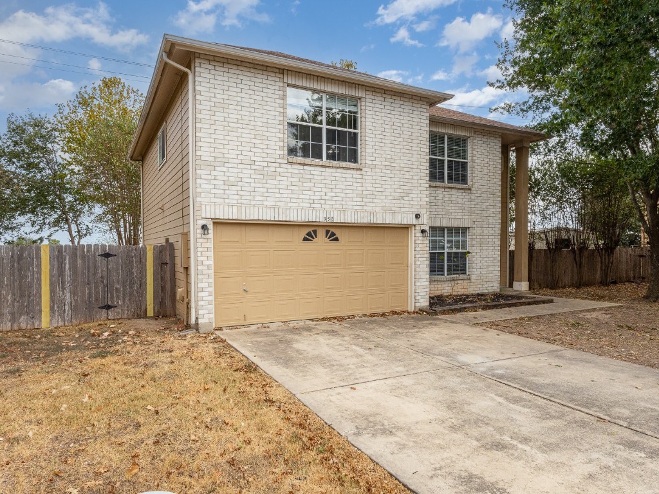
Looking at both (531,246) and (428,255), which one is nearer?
(428,255)

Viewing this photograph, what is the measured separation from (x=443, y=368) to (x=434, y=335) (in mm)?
2141

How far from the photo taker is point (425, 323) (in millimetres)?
9005

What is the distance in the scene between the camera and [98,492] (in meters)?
2.93

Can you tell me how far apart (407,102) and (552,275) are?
10.0 metres

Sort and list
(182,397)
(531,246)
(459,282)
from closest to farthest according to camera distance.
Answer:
1. (182,397)
2. (459,282)
3. (531,246)

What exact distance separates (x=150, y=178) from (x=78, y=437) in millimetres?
11699

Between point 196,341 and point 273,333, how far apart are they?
1.41 metres

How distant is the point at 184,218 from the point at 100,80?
665 inches

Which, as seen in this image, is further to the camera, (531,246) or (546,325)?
(531,246)

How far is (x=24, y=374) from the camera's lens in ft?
18.5

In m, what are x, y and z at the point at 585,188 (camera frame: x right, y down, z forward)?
(10.09, -2.32, 16.09)

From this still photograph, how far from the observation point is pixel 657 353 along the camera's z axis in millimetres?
6669

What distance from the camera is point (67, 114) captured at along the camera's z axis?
21794 mm

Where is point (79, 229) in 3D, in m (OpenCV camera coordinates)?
(-14.13, -0.96, 23.94)

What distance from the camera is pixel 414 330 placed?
8305mm

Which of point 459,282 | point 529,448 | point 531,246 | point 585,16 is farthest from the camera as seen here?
point 531,246

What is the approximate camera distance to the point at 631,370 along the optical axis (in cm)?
572

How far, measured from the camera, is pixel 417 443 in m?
3.53

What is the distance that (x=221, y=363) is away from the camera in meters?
5.95

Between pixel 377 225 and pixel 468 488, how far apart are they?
7.49 m

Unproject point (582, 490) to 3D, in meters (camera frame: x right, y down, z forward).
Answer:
(1.74, 1.67, 2.81)

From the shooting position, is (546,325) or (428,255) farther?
(428,255)
